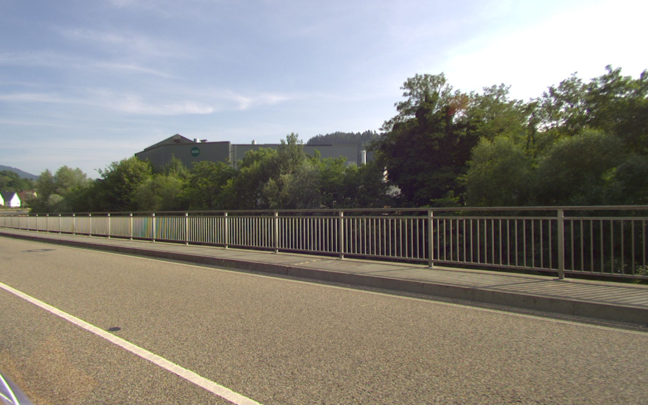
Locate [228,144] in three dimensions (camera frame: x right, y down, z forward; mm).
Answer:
(-19637, -11631, 76011)

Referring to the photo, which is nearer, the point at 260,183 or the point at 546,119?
the point at 260,183

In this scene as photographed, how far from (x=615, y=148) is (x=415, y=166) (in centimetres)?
1555

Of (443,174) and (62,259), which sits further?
(443,174)

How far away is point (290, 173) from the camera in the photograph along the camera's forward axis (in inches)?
1709

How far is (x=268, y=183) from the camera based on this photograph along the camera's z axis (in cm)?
3926

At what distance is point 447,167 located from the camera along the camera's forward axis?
35.8m

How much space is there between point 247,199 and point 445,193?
71.6 feet

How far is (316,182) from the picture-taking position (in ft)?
124

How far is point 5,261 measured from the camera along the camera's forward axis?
36.1ft

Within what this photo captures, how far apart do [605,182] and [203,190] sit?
43.1m

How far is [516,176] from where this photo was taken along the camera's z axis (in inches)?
1147

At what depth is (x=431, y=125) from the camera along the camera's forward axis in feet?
117

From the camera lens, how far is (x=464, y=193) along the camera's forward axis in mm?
36764

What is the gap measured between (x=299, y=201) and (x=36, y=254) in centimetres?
2756

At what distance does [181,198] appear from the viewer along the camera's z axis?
5068cm

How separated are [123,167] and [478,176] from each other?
219 ft

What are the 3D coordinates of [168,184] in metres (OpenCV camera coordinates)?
(-25.13, -2.83, 59.31)

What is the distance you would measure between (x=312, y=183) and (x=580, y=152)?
856 inches

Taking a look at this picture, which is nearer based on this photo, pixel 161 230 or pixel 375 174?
pixel 161 230

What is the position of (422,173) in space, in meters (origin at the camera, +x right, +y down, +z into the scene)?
(9.41, -2.75, 36.68)

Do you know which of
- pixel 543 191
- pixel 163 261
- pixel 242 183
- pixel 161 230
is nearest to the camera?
pixel 163 261

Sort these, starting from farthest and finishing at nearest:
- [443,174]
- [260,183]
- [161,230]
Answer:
[260,183]
[443,174]
[161,230]
